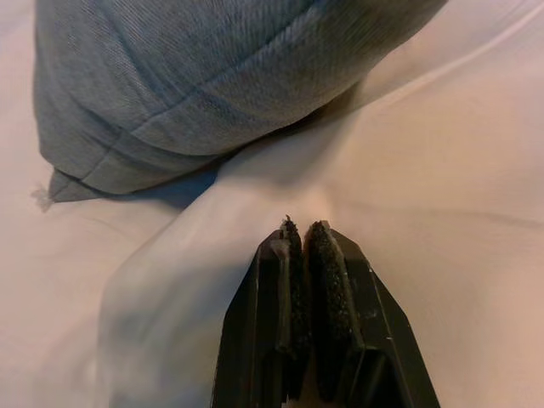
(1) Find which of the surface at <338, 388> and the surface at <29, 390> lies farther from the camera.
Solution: The surface at <29, 390>.
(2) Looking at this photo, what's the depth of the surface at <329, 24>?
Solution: 7.4 cm.
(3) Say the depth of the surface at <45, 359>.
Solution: 19.8 cm.
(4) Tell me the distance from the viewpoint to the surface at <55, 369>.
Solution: 19.5 cm.
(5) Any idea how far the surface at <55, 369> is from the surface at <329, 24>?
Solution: 22.4 cm.
